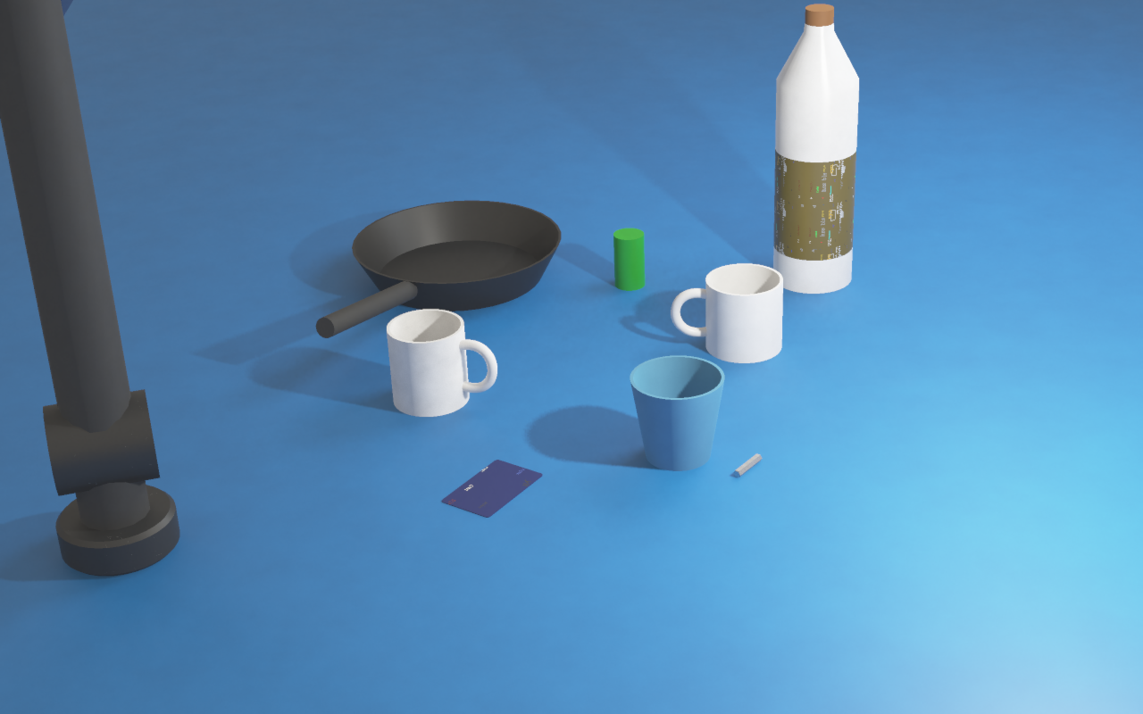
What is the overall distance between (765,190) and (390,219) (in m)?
0.487

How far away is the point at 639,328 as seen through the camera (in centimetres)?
184.0

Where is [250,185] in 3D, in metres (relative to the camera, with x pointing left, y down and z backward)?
(0.425, -0.228, -2.267)

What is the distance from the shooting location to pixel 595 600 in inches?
55.05

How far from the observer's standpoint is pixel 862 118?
240.7cm

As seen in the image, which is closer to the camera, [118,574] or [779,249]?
[118,574]

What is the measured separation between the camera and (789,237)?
6.179 feet

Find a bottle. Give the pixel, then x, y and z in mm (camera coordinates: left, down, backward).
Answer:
[815, 160], at (-261, -210, -1830)

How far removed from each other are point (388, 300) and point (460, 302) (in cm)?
9.9

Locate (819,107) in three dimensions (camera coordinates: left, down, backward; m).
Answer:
(-0.261, -0.263, -1.803)

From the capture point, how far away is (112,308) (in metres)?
1.395

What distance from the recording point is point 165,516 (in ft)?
4.833

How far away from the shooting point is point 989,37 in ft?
8.933

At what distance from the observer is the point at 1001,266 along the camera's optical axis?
6.386 ft

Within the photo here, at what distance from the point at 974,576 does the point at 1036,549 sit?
0.069 m

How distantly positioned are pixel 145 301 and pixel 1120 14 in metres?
1.700

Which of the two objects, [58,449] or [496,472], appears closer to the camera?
[58,449]

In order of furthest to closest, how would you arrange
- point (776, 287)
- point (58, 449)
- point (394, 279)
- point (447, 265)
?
point (447, 265) → point (394, 279) → point (776, 287) → point (58, 449)
